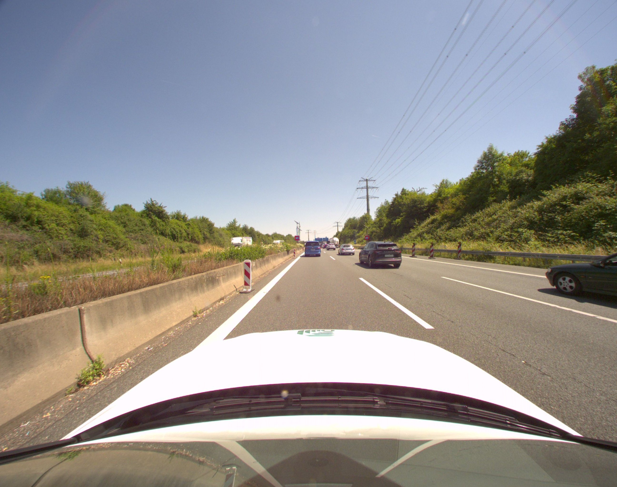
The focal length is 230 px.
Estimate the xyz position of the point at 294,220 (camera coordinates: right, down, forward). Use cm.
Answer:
(-433, -512, 5528)

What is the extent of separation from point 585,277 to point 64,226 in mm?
39069

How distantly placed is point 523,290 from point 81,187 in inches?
1759

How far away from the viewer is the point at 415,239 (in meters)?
34.2

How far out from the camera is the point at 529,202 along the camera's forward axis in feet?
73.0

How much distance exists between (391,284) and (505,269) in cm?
811

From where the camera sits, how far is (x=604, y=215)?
1338 centimetres

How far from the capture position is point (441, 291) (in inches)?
273

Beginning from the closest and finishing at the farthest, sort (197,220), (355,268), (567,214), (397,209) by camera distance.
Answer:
(355,268), (567,214), (397,209), (197,220)

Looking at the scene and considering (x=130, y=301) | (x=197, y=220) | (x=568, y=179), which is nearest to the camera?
(x=130, y=301)

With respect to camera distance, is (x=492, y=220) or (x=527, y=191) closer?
(x=492, y=220)

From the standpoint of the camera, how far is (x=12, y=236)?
786 inches

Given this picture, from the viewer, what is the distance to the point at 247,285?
7.61 meters

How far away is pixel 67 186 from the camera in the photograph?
32070 mm

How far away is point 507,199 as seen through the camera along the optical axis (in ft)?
86.5

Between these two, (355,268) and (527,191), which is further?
(527,191)

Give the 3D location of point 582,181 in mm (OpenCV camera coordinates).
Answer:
(18856, -4198, 16171)

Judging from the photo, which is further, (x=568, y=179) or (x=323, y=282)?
(x=568, y=179)

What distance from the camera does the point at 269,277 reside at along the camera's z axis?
1065 centimetres

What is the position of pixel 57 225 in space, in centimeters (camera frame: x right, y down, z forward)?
(-2719, -177, 2459)

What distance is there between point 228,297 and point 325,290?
2.95m

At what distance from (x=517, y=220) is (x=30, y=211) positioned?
44.5 meters

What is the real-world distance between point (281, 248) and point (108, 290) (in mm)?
17549
